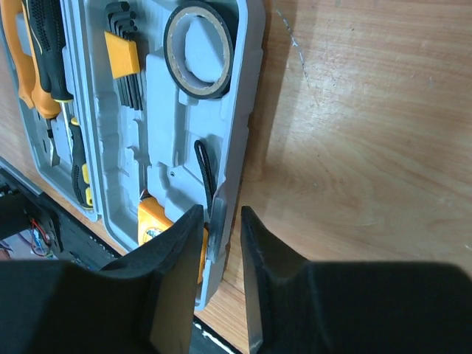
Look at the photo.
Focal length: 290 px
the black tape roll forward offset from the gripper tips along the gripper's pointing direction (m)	0.040
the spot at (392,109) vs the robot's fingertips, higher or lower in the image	higher
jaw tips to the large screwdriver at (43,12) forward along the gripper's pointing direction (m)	0.121
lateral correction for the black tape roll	left
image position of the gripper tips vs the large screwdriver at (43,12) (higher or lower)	lower
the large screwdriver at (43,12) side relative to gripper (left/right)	left
